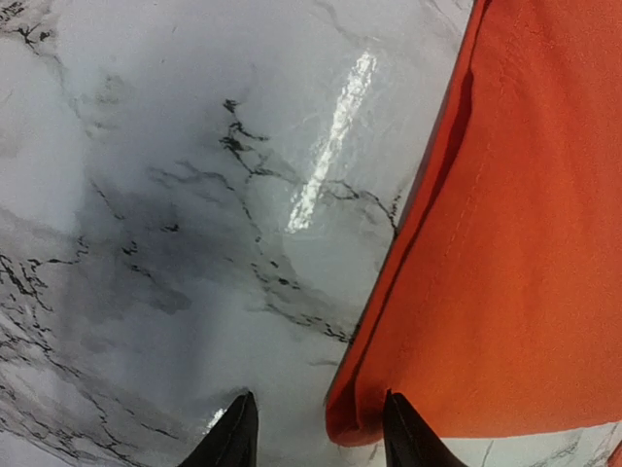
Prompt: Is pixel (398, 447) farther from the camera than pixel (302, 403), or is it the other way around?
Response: Pixel (302, 403).

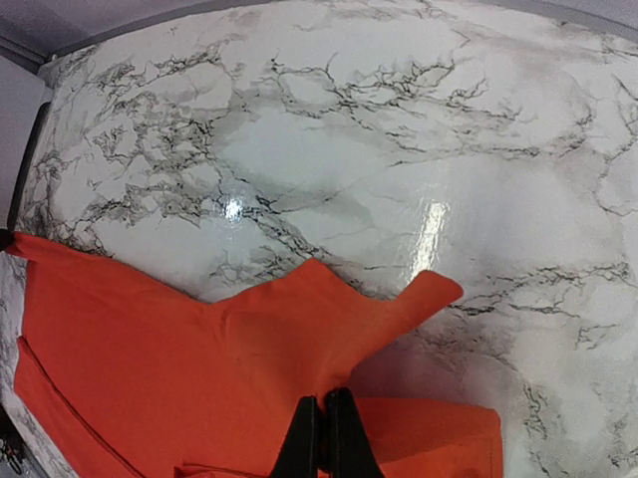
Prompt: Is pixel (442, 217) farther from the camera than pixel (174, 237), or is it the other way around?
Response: Pixel (174, 237).

